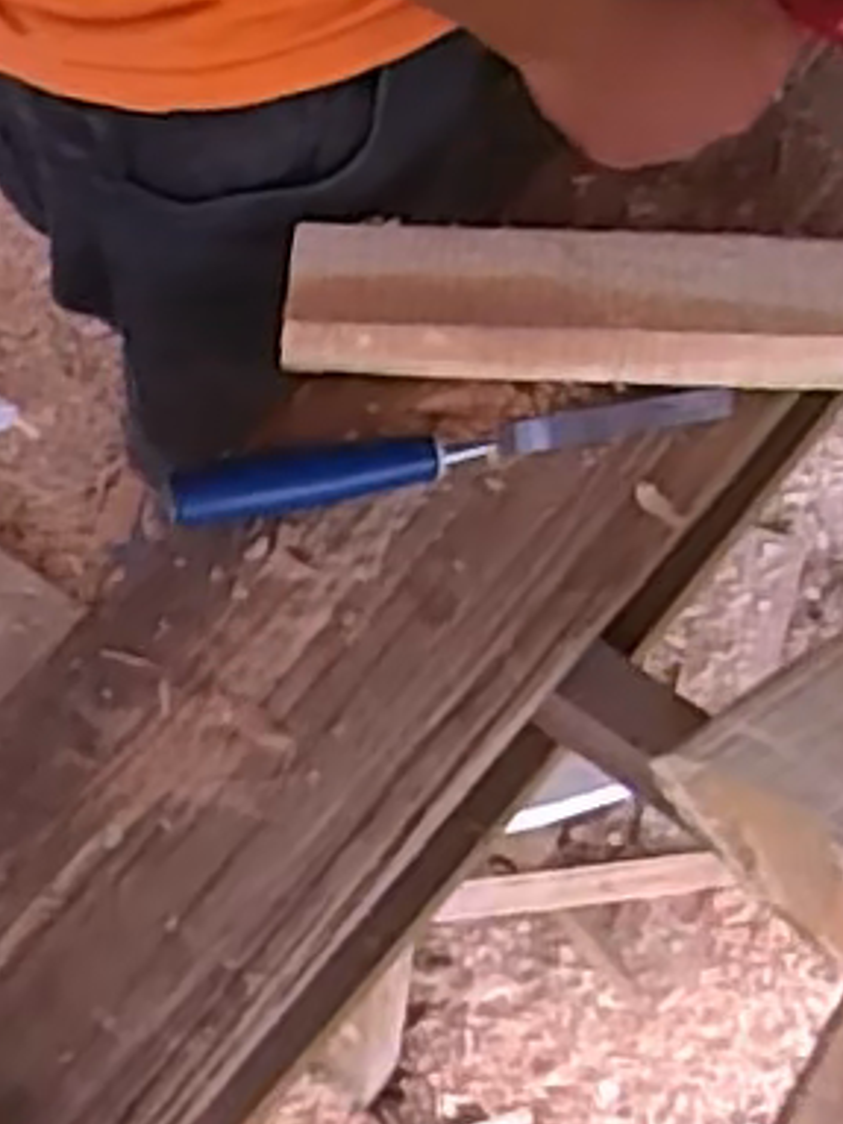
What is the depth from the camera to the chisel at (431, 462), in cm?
66.8
